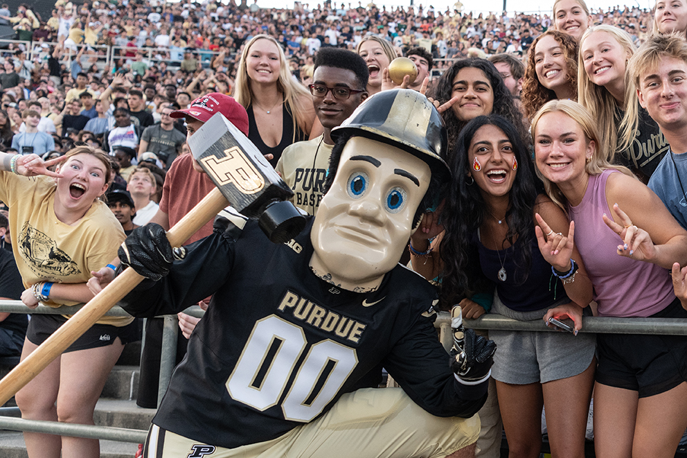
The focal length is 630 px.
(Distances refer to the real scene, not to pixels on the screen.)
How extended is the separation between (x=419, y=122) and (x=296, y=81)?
2.05 m

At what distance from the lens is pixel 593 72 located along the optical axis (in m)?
3.13

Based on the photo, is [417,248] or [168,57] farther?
[168,57]

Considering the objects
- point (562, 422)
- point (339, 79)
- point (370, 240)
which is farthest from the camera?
point (339, 79)

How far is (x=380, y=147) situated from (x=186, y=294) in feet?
2.60

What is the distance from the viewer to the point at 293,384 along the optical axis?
207 cm

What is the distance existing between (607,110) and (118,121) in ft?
22.4

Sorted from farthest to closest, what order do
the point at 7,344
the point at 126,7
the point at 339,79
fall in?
1. the point at 126,7
2. the point at 7,344
3. the point at 339,79

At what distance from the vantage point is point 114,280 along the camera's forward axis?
1833 millimetres

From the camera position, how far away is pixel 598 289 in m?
2.57

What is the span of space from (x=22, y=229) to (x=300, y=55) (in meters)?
13.9

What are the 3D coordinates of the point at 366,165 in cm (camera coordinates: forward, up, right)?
(204, 20, 7)

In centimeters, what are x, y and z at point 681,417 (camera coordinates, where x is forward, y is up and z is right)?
(236, -70, 126)

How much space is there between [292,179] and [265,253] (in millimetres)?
1052

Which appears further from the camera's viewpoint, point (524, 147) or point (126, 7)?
point (126, 7)

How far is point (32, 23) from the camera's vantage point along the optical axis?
16.8 metres

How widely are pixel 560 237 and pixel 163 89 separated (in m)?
10.1

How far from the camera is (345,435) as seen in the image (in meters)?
2.12

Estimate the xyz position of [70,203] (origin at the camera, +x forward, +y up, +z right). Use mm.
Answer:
(3232, 131, -1392)

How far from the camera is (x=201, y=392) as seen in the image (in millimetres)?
2059

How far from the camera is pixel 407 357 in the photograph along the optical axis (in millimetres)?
2168

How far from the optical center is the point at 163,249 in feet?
5.83

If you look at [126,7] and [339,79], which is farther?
[126,7]
